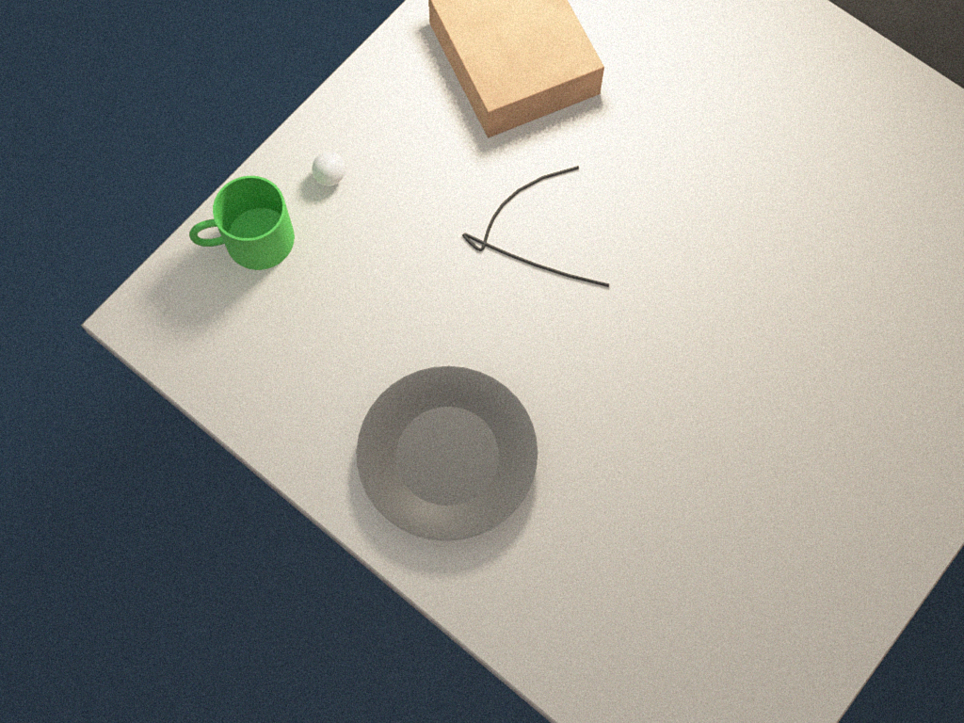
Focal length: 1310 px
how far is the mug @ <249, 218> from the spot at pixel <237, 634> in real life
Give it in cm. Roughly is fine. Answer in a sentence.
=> distance from the spot at pixel <237, 634> to the mug @ <249, 218> is roughly 82 cm
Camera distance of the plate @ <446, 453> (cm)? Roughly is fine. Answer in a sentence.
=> Seen from the camera, the plate @ <446, 453> lies at a depth of 156 cm.
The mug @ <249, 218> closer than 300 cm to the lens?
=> Yep.
